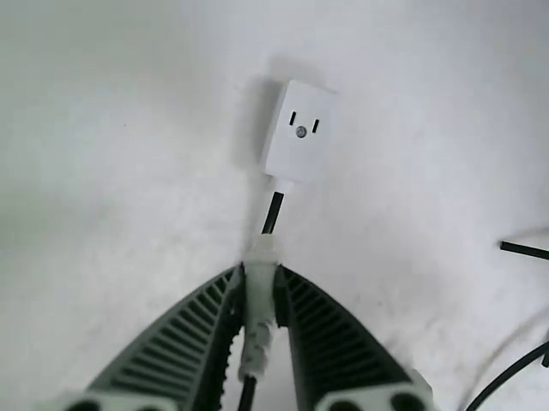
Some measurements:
Operator: How much greater is the camera distance to pixel (184, 78) than to pixel (264, 269)?
1) 10.3 cm 2) 4.8 cm
Robot: 2
Operator: How much greater is the camera distance to pixel (476, 219) than to the white outlet socket at (299, 130)?
1) 10.6 cm 2) 3.7 cm 3) 6.2 cm 4) 18.0 cm
Robot: 2
Operator: How much greater is the camera distance to pixel (534, 318) than to pixel (109, 259)?
1) 3.9 cm 2) 7.0 cm 3) 2.2 cm 4) 12.7 cm
Robot: 1
Operator: Does pixel (120, 188) lie beyond 40 cm of the camera?
1) No 2) Yes
Robot: 1
Operator: What depth does the camera see pixel (102, 123) at?
1) 17.8 cm 2) 36.4 cm
Robot: 1
Operator: Checking: how far is the white outlet socket at (299, 130) from pixel (184, 78)?
1) 12.6 cm 2) 5.8 cm
Robot: 2
Operator: Determine the distance from pixel (120, 188) to pixel (534, 318).
1) 24.6 cm 2) 6.5 cm 3) 10.1 cm 4) 15.8 cm
Robot: 1
